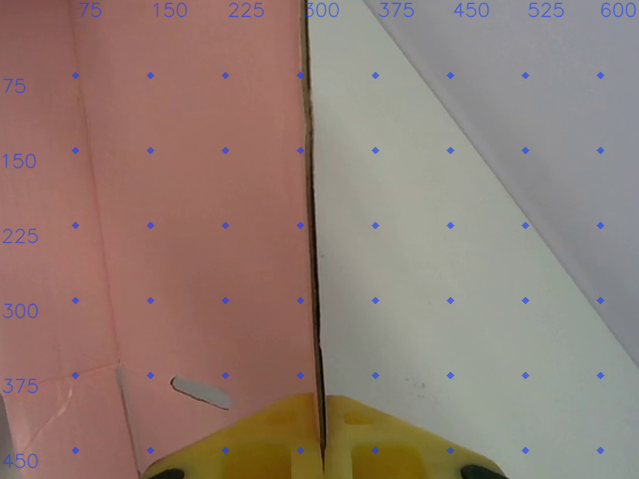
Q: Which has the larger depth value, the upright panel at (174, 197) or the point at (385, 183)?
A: the point at (385, 183)
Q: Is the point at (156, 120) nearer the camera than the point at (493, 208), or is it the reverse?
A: the point at (156, 120)
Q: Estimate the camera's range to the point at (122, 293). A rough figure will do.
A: approx. 0.13 m
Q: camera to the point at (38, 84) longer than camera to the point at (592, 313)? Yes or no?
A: no
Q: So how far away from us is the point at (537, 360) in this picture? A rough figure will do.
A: approx. 0.38 m
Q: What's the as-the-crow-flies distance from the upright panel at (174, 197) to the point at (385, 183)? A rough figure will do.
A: approx. 0.26 m
